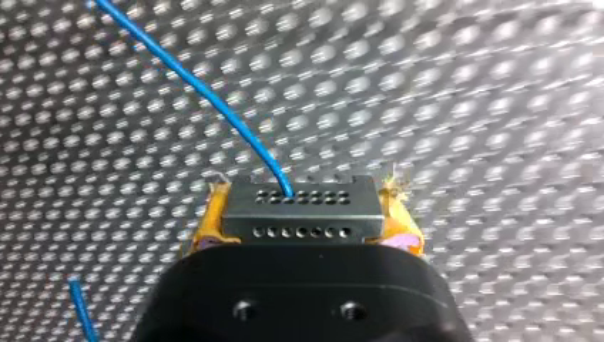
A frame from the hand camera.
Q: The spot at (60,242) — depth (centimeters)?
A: 37 centimeters
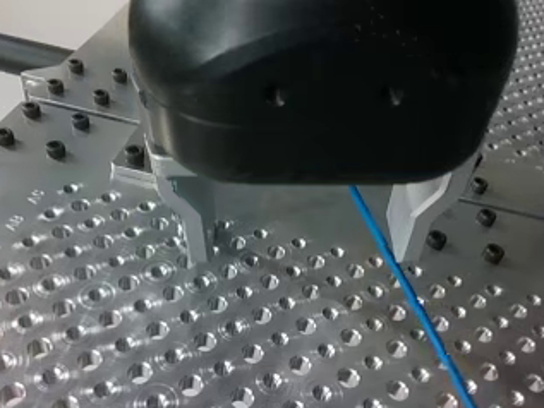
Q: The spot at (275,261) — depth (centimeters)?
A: 25 centimeters
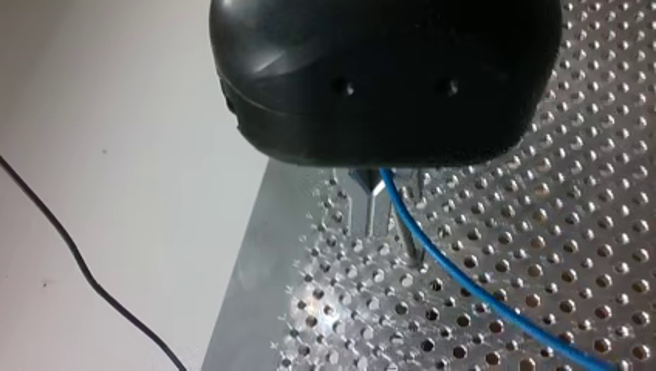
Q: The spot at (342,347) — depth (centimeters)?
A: 32 centimeters
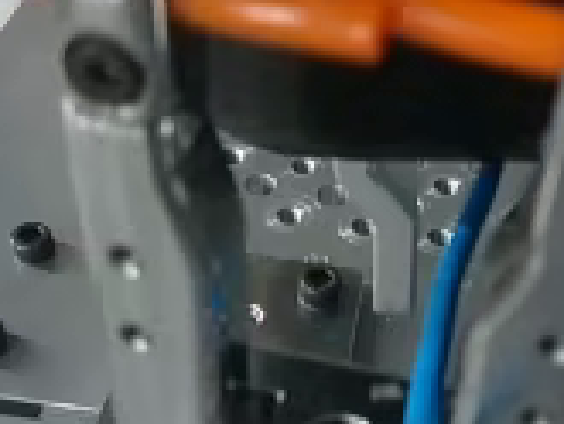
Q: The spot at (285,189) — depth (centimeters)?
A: 28 centimeters
